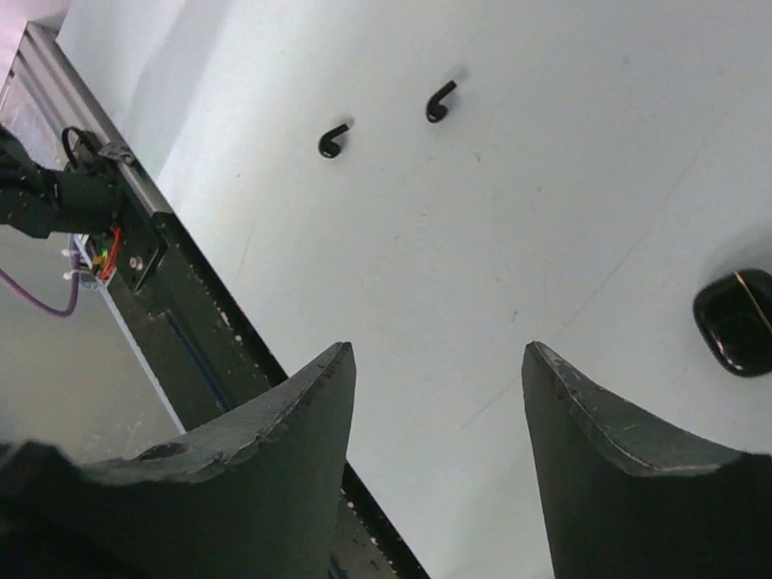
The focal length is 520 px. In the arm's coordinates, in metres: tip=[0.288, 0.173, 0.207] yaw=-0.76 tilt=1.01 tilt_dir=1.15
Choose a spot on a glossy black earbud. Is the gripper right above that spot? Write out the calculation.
Glossy black earbud: at (434, 109)
Spot straight below the gripper: (587, 330)
Error right in the image ≈ -0.099 m
Error up in the image ≈ 0.152 m
Image right, in the arm's axes = (cos(yaw), sin(yaw)) = (cos(-0.76), sin(-0.76)) = (0.725, -0.689)
Image up, in the arm's axes = (-sin(yaw), cos(yaw)) = (0.689, 0.725)
Move = error right · image right + error up · image up = -0.099 · (0.725, -0.689) + 0.152 · (0.689, 0.725) = (0.033, 0.178) m
Goal = tip + move = (0.288, 0.173) + (0.033, 0.178) = (0.321, 0.351) m
Length of the move = √(0.033² + 0.178²) = 0.181 m
Lined up (within 0.02 m)? 0.181 ≥ 0.02, so no
